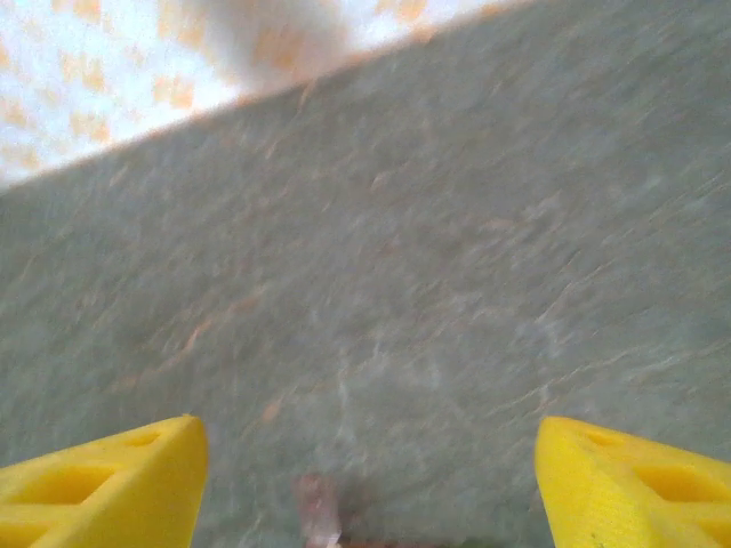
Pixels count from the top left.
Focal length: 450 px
I'd like the distance from the camera to the containers at column 321, row 515. 26 cm
Give the depth of the spot at column 619, row 289 relative to the camera. 27 cm
I'm checking: the spot at column 509, row 179 further than 40 cm from the camera? no
How far would I have to move to get from the containers at column 321, row 515 to the spot at column 619, row 289 in a straight line? 23 cm
how far is it the spot at column 509, row 179 to the spot at column 153, row 420 36 cm
Tell me the distance from the camera to the spot at column 155, row 483. 7 cm
Depth order question: does the spot at column 54, row 287 come after the spot at column 153, row 420 going away from the camera? yes
What's the distance to the spot at column 503, row 131 from the camera position? 36 cm
